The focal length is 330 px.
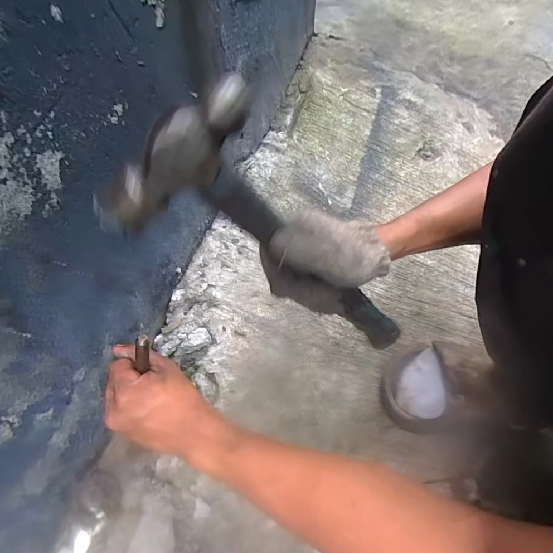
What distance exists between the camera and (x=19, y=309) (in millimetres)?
249

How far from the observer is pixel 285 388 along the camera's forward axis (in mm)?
468

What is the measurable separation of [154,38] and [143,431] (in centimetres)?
37.1

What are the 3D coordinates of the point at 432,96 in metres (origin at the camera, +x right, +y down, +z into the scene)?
(0.423, -0.488, 0.897)

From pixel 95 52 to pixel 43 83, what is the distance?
0.185 ft

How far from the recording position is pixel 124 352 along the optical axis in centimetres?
34.1

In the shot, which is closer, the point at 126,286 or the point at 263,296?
the point at 126,286

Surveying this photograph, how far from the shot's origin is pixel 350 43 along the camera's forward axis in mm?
915

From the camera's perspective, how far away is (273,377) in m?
0.473

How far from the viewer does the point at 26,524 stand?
313 mm

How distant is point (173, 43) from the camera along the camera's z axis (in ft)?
1.129

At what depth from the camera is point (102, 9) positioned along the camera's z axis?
0.828ft

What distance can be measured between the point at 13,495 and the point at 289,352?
0.330 m

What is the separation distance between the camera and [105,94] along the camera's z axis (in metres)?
0.276

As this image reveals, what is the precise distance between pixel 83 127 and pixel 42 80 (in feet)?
0.147

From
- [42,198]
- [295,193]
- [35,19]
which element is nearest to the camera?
[35,19]

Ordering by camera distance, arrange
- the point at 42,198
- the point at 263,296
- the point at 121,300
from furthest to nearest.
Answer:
the point at 263,296, the point at 121,300, the point at 42,198

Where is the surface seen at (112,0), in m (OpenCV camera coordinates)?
(-0.128, -0.215, 0.259)

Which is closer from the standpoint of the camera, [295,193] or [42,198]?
[42,198]

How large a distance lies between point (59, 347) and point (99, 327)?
0.175 feet

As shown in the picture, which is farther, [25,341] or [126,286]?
[126,286]

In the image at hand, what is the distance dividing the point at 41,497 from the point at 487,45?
1.690m

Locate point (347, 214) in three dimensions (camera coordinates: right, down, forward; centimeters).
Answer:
(13.2, -11.7, 62.2)
